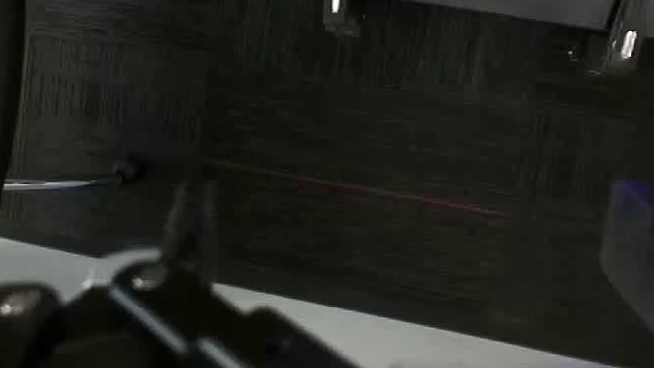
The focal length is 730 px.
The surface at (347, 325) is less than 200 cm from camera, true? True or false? True.
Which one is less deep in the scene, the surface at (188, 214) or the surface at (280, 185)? Between the surface at (188, 214) and the surface at (280, 185), the lens is nearest to the surface at (188, 214).
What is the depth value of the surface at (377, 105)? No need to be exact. Seen from the camera, the surface at (377, 105) lies at a depth of 138 cm.
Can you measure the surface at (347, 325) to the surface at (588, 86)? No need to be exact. Between the surface at (347, 325) and the surface at (588, 86), the distance is 61 cm.
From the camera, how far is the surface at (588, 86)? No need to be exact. From where the picture was taken, the surface at (588, 86) is about 132 cm away.
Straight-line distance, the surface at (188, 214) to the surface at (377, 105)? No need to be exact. Between the surface at (188, 214) and the surface at (377, 105), the distance is 126 cm.
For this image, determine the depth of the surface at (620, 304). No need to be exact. The depth of the surface at (620, 304) is 138 cm.
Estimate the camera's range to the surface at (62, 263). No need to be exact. The distance from the camera to the surface at (62, 263) is 138 cm.
